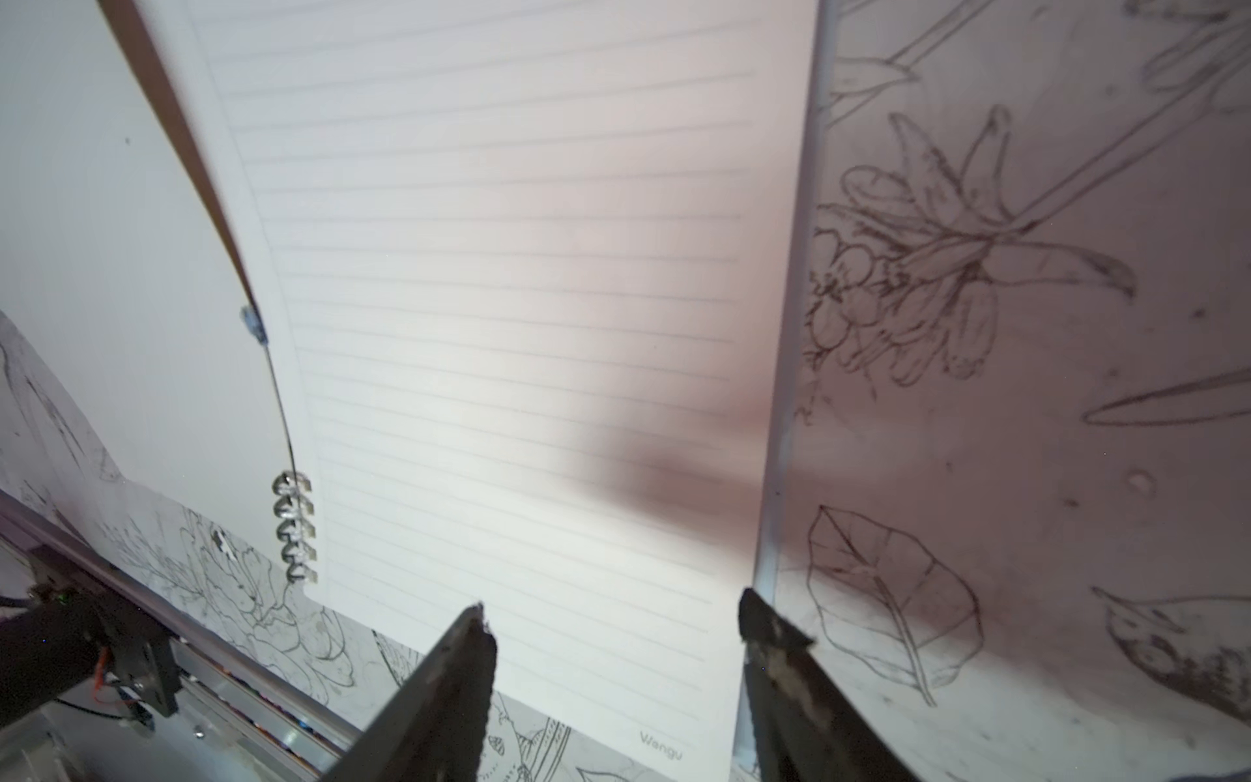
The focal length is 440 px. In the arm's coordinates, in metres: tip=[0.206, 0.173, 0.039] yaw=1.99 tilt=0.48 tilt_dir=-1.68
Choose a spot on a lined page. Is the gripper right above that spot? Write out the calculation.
Lined page: at (505, 183)
Where the gripper would land: (665, 549)
Gap right in the image ≈ -0.045 m
Gap up in the image ≈ 0.092 m
Image right, in the arm's axes = (cos(yaw), sin(yaw)) = (cos(1.99), sin(1.99)) = (-0.407, 0.913)
Image up, in the arm's axes = (-sin(yaw), cos(yaw)) = (-0.913, -0.407)
Move = gap right * image right + gap up * image up = -0.045 * (-0.407, 0.913) + 0.092 * (-0.913, -0.407) = (-0.066, -0.079) m
New position = tip + move = (0.206, 0.173) + (-0.066, -0.079) = (0.140, 0.094) m
Length of the move = sqrt((-0.066)^2 + (-0.079)^2) = 0.103 m
Lined up (within 0.02 m)? 0.103 >= 0.02, so no
